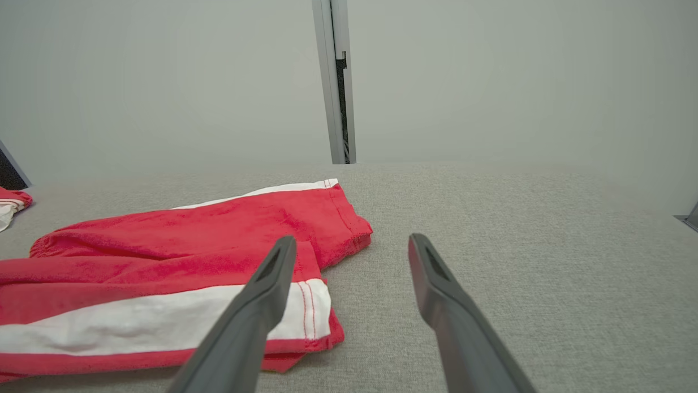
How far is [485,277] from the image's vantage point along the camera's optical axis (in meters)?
0.22

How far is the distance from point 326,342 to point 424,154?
59.8 cm

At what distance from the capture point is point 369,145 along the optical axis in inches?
27.37

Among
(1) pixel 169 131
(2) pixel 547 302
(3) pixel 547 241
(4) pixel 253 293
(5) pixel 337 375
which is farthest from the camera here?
(1) pixel 169 131

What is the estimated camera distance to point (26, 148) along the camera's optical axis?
2.452 feet

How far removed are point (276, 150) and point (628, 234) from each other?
2.144 feet

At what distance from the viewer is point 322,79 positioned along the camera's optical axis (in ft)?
2.02

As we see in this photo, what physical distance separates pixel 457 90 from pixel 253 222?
529 mm

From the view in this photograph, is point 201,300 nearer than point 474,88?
Yes

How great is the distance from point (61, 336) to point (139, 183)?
327 millimetres

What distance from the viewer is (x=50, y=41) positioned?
0.60 meters

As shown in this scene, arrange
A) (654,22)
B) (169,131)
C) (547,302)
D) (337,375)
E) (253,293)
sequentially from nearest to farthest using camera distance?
(253,293) → (337,375) → (547,302) → (654,22) → (169,131)

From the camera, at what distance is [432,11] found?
53.7 centimetres

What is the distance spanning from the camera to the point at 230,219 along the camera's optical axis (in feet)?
0.96

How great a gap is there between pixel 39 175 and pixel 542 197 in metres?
1.24

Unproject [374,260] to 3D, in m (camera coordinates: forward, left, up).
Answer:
(0.239, -0.021, -0.055)

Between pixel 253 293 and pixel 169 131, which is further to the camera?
pixel 169 131

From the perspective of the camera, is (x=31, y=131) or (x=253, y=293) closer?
(x=253, y=293)

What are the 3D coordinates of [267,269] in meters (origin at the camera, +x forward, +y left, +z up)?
(0.086, 0.025, -0.023)

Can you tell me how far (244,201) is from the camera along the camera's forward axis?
0.31 m

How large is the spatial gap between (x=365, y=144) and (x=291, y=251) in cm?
62.0

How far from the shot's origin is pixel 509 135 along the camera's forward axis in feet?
2.13

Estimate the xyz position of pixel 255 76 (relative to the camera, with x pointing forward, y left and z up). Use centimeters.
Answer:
(61.9, 20.7, 26.6)
